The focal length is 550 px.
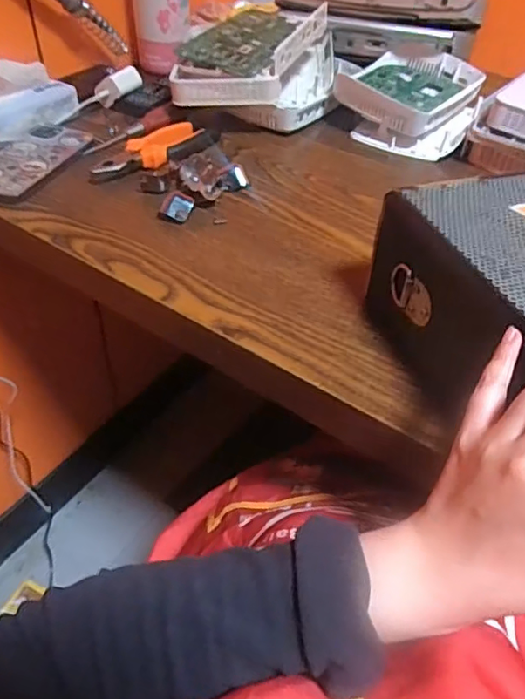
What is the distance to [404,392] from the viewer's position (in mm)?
363

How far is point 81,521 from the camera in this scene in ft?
3.542

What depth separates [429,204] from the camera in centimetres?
35.1

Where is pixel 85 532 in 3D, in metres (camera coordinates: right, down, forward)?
(-0.352, 0.364, 1.085)

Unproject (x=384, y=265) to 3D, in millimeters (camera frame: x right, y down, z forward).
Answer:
(85, -59, 381)

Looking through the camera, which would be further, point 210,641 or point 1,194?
point 1,194

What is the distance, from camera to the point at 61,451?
3.321 ft

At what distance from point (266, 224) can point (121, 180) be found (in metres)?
0.148

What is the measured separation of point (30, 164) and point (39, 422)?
0.515m

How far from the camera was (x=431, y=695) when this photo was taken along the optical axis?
0.224 m

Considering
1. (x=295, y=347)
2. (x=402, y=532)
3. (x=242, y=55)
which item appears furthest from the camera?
(x=242, y=55)

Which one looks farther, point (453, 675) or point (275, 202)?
point (275, 202)

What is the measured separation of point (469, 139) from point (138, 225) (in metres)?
0.351

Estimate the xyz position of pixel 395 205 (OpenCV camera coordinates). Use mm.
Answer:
(87, -95, 358)

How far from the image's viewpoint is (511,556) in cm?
22.3

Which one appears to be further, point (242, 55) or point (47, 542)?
point (47, 542)

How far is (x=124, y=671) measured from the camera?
241mm

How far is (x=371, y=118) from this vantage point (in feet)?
1.995

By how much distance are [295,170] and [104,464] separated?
0.765 m

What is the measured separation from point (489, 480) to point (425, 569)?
5.0 centimetres

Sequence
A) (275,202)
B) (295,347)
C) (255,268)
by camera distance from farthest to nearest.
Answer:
(275,202) → (255,268) → (295,347)

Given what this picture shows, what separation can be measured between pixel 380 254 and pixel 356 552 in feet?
0.687

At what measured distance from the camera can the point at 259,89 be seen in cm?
56.2
